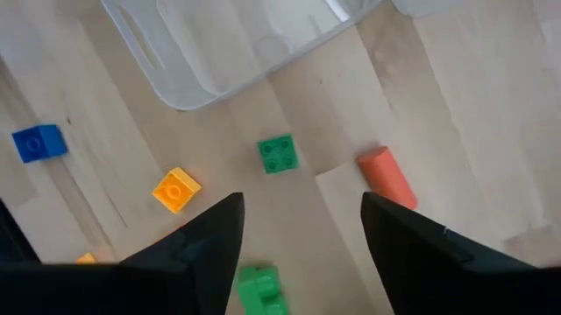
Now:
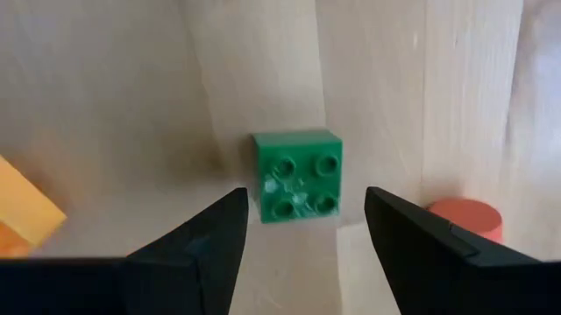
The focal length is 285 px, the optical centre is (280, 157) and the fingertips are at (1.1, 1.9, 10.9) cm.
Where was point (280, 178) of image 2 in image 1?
[267, 152]
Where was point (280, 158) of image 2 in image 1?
[265, 145]
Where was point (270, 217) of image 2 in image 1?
[268, 170]
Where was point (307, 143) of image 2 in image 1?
[276, 138]
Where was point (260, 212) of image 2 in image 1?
[265, 169]
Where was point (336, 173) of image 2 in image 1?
[289, 147]
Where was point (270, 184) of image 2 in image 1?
[264, 156]
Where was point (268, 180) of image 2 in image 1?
[263, 155]
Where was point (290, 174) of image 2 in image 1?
[270, 150]
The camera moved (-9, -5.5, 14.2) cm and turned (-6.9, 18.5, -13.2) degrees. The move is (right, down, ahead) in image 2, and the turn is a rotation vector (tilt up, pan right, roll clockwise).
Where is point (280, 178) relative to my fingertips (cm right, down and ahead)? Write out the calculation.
Same point in image 1: (267, 152)
Lens distortion: small
With the camera's turn undone = (267, 152) rotated by (6.9, -18.5, 13.2) degrees = (176, 102)
Disparity in x = 176 - 280 = -104 px
Pixels from centre = 176 - 280 = -104 px
Depth = (focal length * move right - pixels from centre * move ahead) / disparity = (285 * (-9) - (-104) * 14.2) / (-104) = (-2565 - (-1476.8)) / (-104) = -1088.2 / (-104) = 10.5 cm
Right of the camera = (x - centre x) * depth / focal length = (280 - 280) * 10.5 / 285 = 0.0 cm
Down from the camera = (y - centre y) * depth / focal length = (178 - 157) * 10.5 / 285 = 0.8 cm
Offset = (right, down, depth) - fingertips = (0.0, 0.8, 10.5) - (1.1, 1.9, 10.9) = (-1.1, -1.1, -0.4) cm
Would closing now pinch that exact spot? maybe
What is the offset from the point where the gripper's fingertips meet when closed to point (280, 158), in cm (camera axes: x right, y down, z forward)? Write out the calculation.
Same point in image 1: (265, 145)
Lens distortion: small
With the camera's turn undone = (265, 145) rotated by (6.9, -18.5, 13.2) degrees = (175, 94)
Disparity in x = 175 - 280 = -105 px
Pixels from centre = 175 - 280 = -105 px
Depth = (focal length * move right - pixels from centre * move ahead) / disparity = (285 * (-9) - (-105) * 14.2) / (-105) = (-2565 - (-1491)) / (-105) = -1074 / (-105) = 10.2 cm
Right of the camera = (x - centre x) * depth / focal length = (280 - 280) * 10.2 / 285 = 0.0 cm
Down from the camera = (y - centre y) * depth / focal length = (158 - 157) * 10.2 / 285 = 0.0 cm
Offset = (right, down, depth) - fingertips = (0.0, 0.0, 10.2) - (1.1, 1.9, 10.9) = (-1.1, -1.9, -0.7) cm
Would closing now pinch that exact spot? no
